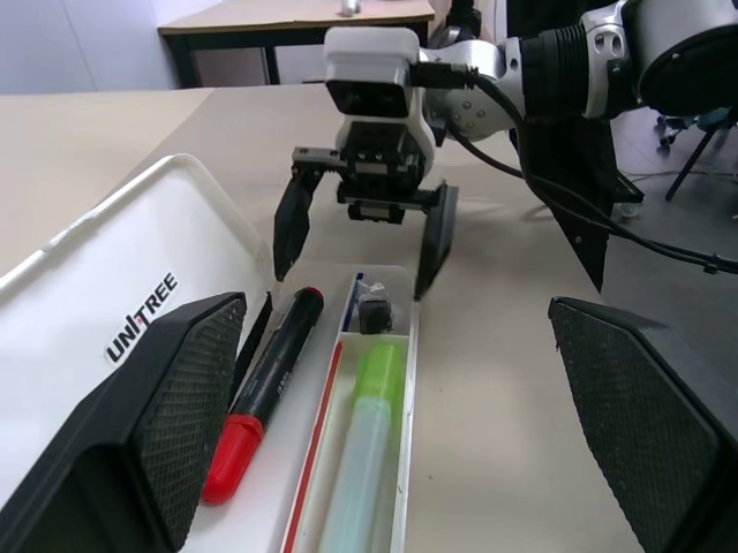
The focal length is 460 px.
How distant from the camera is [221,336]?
8.8cm

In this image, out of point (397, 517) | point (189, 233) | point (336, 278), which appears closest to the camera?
point (397, 517)

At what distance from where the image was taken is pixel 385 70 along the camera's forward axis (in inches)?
8.65

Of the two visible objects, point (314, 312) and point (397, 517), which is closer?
point (397, 517)

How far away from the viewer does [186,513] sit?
0.230ft

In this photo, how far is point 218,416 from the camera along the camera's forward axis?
3.34 inches

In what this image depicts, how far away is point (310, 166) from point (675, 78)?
213mm

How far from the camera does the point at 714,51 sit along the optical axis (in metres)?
0.235

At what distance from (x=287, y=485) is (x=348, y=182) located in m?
0.177

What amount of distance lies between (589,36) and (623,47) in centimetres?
2.0

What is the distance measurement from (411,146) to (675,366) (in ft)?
0.737

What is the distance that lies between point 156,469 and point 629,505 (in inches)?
2.86

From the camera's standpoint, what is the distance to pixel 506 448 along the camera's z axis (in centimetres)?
20.8

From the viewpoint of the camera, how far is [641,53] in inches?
10.09

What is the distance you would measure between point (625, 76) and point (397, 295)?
19.0 cm

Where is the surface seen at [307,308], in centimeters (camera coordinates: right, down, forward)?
(-3.5, 1.7, 25.9)

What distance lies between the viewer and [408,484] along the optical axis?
198 millimetres

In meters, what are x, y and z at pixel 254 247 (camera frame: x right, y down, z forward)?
(-0.071, -0.019, 0.282)

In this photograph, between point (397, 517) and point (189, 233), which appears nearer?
point (397, 517)

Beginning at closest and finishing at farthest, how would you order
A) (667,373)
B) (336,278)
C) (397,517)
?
(667,373) → (397,517) → (336,278)

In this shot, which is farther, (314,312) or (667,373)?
(314,312)

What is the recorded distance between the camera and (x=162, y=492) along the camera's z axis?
2.47 inches

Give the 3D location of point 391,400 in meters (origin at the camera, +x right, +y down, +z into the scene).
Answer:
(0.011, 0.058, 0.215)
